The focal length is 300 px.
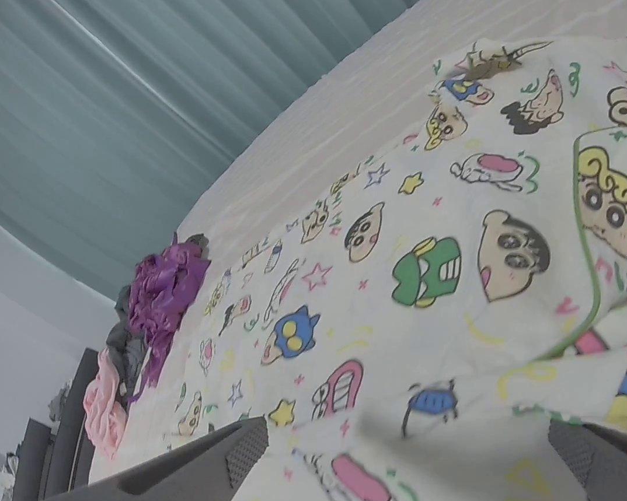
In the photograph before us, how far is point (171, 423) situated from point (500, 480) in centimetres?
39.3

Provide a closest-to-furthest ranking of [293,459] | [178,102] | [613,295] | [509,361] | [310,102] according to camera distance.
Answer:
[613,295]
[509,361]
[293,459]
[310,102]
[178,102]

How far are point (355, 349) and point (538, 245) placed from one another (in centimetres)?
12.1

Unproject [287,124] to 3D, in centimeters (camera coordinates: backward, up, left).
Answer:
(-89.8, 37.5, 8.9)

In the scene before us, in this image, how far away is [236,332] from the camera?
313mm

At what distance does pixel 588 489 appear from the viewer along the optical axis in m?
0.04

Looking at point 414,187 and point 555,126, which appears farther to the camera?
point 414,187

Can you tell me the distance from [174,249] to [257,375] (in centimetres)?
51.5

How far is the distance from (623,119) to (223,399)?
0.35 metres

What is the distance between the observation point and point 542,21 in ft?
0.75

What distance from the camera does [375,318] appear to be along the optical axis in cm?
18.2

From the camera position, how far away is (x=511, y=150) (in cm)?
16.3

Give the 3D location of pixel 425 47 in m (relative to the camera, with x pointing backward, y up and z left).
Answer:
(-0.440, 0.353, -0.170)

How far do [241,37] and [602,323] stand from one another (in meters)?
1.60

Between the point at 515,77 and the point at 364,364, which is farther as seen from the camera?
the point at 515,77

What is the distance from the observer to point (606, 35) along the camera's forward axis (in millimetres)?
146

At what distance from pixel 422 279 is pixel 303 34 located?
1462 mm

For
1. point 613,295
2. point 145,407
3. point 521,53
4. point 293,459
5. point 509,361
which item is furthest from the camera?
point 145,407

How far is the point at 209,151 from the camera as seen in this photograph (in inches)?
62.31

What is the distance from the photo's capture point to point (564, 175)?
116 millimetres

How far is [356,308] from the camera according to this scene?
201 millimetres

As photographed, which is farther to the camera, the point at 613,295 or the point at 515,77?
the point at 515,77

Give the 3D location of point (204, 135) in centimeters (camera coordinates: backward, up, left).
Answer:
(-152.8, 58.1, 57.3)
